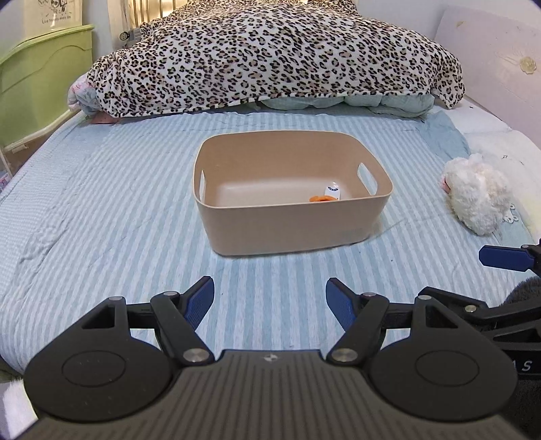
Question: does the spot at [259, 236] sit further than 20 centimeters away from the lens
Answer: Yep

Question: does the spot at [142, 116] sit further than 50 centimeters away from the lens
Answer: Yep

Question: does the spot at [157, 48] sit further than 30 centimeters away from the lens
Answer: Yep

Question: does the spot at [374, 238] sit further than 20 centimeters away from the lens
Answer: Yep

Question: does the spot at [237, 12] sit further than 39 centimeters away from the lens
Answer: Yep

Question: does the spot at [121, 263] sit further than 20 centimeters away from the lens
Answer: Yep

